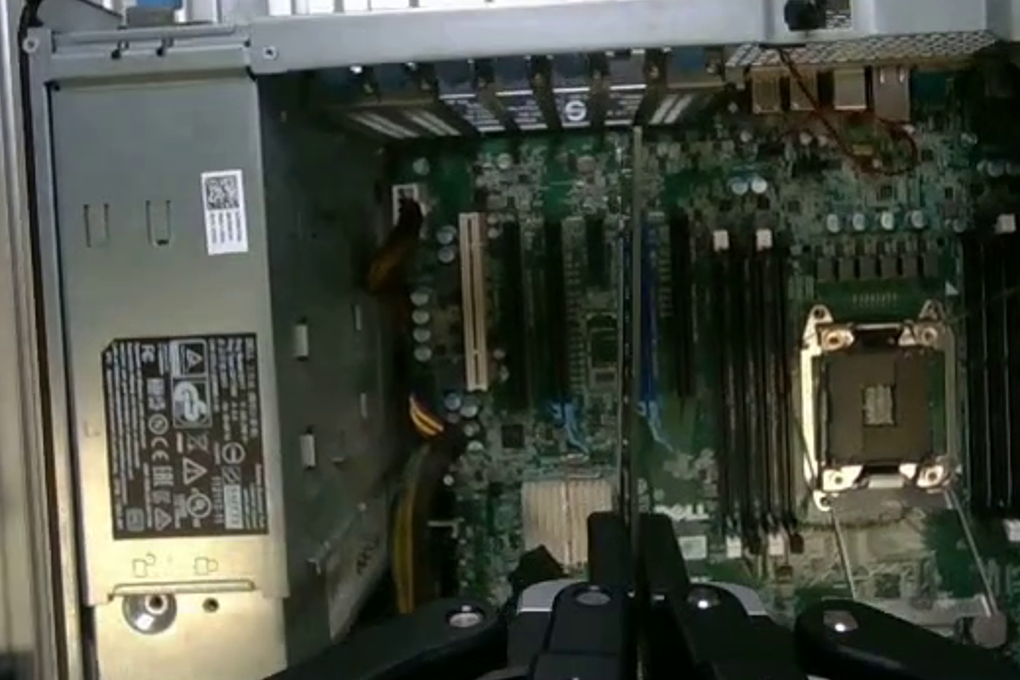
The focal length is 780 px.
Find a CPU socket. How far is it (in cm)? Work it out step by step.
Position in the image: (877, 382)
Edge pixels: (875, 323), (881, 486)
Size in pixels = √((881 - 875)² + (486 - 323)²) = 163 px
Actual size ≈ 8.1 cm
Distance from the camera = focal length · actual size / size in pixels = 780 · 8.1 / 163 = 38.8 cm
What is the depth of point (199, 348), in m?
0.241
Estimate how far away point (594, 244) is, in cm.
38.3
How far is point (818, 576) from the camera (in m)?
0.387
